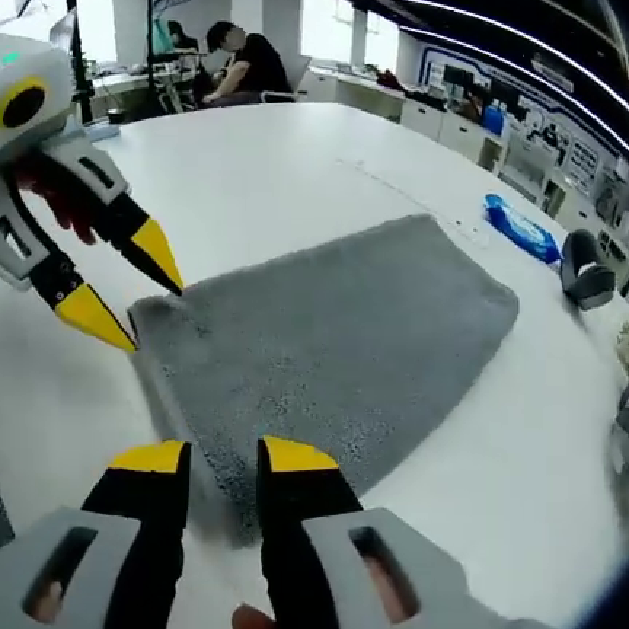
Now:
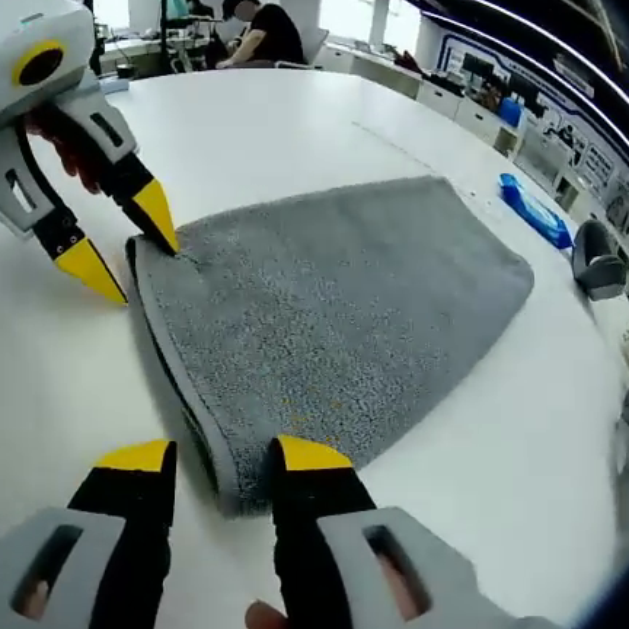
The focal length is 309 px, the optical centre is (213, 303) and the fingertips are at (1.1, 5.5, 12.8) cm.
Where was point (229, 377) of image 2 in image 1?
[228, 430]
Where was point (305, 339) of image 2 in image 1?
[298, 398]
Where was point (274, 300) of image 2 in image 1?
[269, 364]
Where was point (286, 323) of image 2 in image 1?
[281, 385]
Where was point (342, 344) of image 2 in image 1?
[333, 398]
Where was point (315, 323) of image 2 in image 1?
[306, 383]
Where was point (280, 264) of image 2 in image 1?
[274, 325]
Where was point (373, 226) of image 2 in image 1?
[359, 277]
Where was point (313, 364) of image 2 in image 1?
[307, 419]
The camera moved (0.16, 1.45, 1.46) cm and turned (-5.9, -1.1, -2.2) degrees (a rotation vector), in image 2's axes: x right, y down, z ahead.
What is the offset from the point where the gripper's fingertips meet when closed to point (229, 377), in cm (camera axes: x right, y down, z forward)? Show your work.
Match in image 1: (228, 430)
Lens distortion: too large to triangulate
Depth by eye ≈ 13.8 cm
Right of the camera = (x - centre x) * depth / focal length = (229 - 213) * 13.8 / 309 = 0.7 cm
Down from the camera = (y - centre y) * depth / focal length = (377 - 303) * 13.8 / 309 = 3.3 cm
Offset = (right, down, depth) - fingertips = (0.7, 3.3, 13.8) - (1.1, 5.5, 12.8) = (-0.4, -2.2, 1.0) cm
Between the fingers? no
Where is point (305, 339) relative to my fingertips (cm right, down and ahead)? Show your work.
Match in image 1: (298, 398)
Lens distortion: too large to triangulate
Depth by eye ≈ 15.1 cm
Right of the camera = (x - centre x) * depth / focal length = (305 - 213) * 15.1 / 309 = 4.5 cm
Down from the camera = (y - centre y) * depth / focal length = (339 - 303) * 15.1 / 309 = 1.8 cm
Offset = (right, down, depth) - fingertips = (4.5, 1.8, 15.1) - (1.1, 5.5, 12.8) = (3.4, -3.7, 2.3) cm
Between the fingers? no
